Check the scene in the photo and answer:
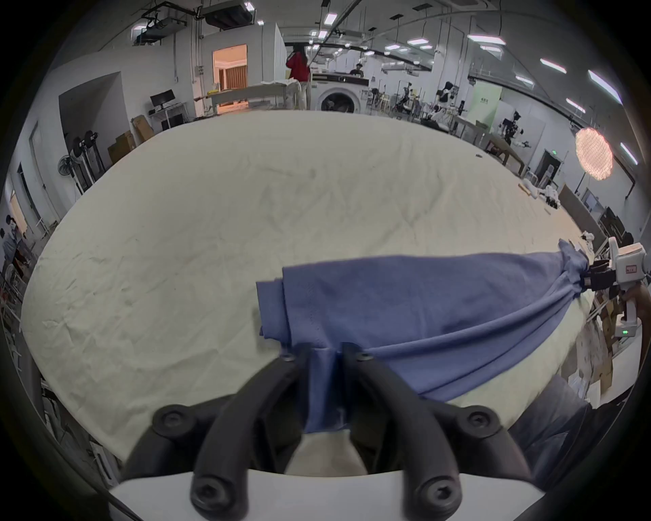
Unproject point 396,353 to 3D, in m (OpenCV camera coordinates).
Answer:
(0.054, 0.071, 0.129)

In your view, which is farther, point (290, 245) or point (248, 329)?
point (290, 245)

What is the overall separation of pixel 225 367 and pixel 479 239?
1.089ft

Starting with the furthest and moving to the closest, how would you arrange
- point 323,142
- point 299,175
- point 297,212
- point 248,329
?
1. point 323,142
2. point 299,175
3. point 297,212
4. point 248,329

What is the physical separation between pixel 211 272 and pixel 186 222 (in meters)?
0.10

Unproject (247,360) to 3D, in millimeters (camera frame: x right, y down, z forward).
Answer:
(-54, 68, 114)

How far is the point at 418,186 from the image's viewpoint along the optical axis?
29.1 centimetres

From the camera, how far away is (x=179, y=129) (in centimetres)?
61.7

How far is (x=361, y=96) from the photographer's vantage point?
1488 millimetres

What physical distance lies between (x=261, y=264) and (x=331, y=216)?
96 millimetres

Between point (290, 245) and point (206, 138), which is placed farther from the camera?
point (206, 138)

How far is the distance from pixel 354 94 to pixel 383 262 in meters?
2.15

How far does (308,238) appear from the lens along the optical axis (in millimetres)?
191

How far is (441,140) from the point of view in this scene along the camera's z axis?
2.088 ft

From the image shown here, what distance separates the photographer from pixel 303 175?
0.897ft

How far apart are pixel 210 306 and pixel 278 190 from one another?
17.3cm

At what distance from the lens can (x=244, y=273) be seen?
0.517ft

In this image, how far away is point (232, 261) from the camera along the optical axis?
0.538ft

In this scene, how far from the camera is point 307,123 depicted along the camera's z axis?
0.51 meters

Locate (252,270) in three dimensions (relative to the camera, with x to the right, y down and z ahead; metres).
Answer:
(-0.064, 0.008, 0.161)

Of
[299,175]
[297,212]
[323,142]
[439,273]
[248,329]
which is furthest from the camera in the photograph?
[323,142]

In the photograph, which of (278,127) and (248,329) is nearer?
(248,329)

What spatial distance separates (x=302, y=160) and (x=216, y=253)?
23.0 cm
